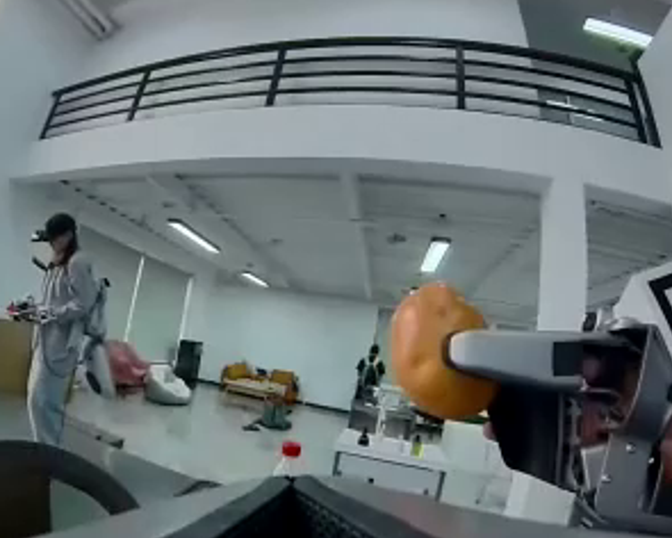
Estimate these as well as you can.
Of the point at [12, 352] and the point at [281, 327], the camera is farther from the point at [281, 327].
Taking depth into account, the point at [130, 181] and the point at [290, 331] are 3.7m apart.
The point at [1, 263] sits 2.8m from the camera.
The distance of the point at [1, 263] from the point at [281, 327] is about 4.4m.
Relative to the camera, the point at [130, 181] sits at a depth of 3.4m.
